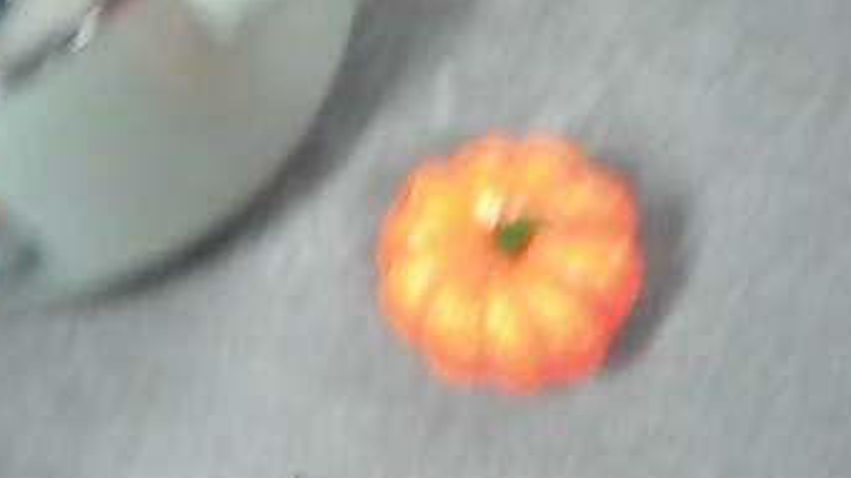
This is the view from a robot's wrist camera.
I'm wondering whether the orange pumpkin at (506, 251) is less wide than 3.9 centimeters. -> no
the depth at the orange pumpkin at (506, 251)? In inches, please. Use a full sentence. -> The orange pumpkin at (506, 251) is at a depth of 13 inches.
